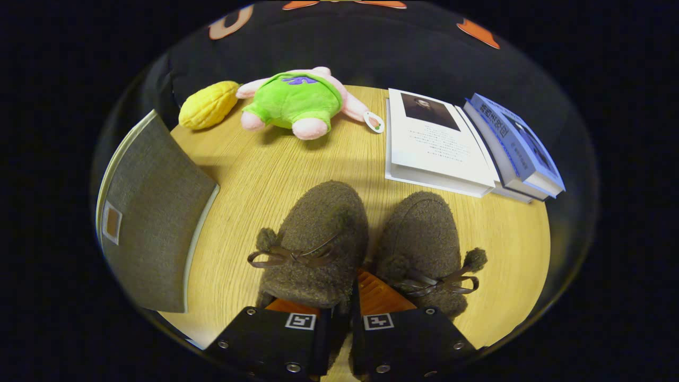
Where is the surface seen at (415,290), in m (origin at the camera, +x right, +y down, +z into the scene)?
(0.046, 0.069, 0.091)

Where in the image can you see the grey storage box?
(154, 212)

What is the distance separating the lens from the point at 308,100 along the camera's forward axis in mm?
188

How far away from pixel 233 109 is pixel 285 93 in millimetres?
297

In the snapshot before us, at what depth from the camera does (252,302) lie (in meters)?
0.141

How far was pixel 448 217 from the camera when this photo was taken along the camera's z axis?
0.134 meters

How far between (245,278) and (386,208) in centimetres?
19.5

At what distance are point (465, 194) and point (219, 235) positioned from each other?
1.152 feet

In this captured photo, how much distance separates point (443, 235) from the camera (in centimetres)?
12.1

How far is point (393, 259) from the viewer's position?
0.376 ft

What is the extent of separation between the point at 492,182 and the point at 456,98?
1.304 feet

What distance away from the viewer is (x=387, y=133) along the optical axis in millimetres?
272

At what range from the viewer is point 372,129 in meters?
0.262

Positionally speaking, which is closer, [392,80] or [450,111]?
[450,111]

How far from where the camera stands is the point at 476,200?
0.687ft

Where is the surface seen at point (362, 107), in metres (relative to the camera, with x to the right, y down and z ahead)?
(0.031, -0.178, 0.262)

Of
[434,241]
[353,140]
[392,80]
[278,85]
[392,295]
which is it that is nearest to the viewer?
[392,295]

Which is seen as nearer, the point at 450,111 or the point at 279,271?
the point at 279,271
